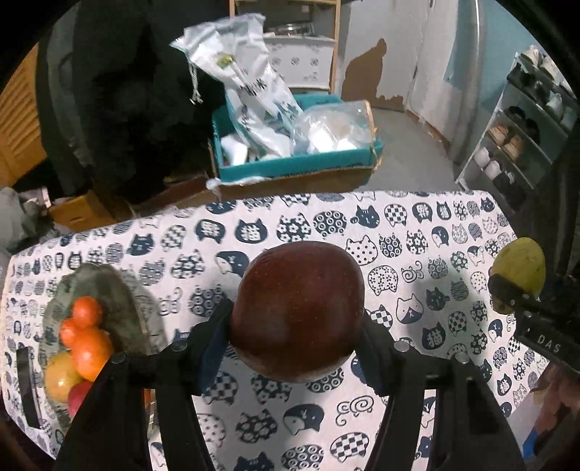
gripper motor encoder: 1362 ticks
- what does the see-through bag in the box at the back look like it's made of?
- it looks like it's made of thin plastic.
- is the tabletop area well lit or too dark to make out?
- well lit
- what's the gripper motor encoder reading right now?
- 1362 ticks
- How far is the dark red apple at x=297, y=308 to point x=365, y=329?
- 1.2 inches
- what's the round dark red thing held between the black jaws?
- apple
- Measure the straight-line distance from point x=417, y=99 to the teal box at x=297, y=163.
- 63.5 inches
